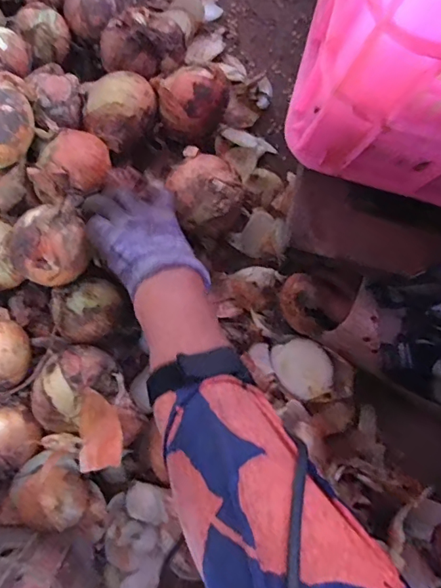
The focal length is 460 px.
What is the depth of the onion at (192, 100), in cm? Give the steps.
Edge pixels: (192, 66), (192, 143)
Real size ≈ 8.7 cm
Apparent size = 143 - 66 = 77 px
Distance = focal length × real size / apparent size = 460 × 8.7 / 77 = 52.0 cm
